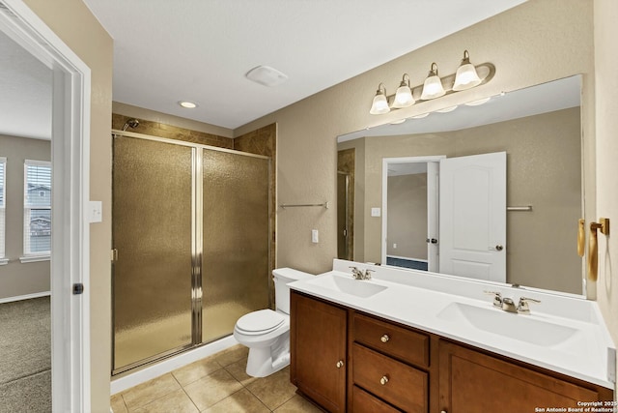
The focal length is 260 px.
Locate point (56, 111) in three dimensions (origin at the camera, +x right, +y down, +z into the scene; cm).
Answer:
(-123, -46, 127)

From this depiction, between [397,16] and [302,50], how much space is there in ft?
2.00

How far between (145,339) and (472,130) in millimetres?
2788

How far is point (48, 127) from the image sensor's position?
3.32m

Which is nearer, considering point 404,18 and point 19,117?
point 404,18

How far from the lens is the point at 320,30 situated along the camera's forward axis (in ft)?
5.08

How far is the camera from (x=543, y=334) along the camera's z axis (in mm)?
1157

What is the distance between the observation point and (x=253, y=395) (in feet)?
6.14

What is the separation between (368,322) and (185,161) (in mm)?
1953

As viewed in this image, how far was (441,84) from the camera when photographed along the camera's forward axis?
1600mm

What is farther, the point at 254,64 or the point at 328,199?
the point at 328,199

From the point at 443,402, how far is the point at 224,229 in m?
2.12

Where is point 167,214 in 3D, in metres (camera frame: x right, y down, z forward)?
(-1.19, 0.06, 2.19)

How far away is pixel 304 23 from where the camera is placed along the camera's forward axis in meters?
1.50

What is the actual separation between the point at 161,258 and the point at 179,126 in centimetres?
160

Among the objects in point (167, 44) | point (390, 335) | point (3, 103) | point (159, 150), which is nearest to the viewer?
point (390, 335)

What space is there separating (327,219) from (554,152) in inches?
58.8

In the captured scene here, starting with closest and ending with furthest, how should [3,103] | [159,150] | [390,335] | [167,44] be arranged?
[390,335], [167,44], [159,150], [3,103]

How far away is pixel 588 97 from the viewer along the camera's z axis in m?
1.17

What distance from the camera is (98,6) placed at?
1354mm

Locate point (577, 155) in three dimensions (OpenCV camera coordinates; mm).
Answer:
(1242, -236, 1203)

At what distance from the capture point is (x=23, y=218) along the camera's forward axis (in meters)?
3.74

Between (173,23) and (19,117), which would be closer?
(173,23)
